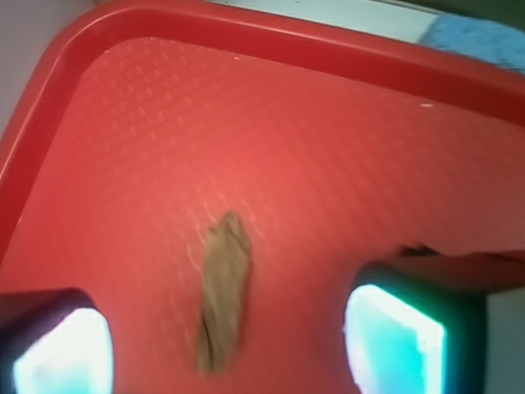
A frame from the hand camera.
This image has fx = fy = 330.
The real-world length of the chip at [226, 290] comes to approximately 69 mm.
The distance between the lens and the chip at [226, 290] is 136 mm.
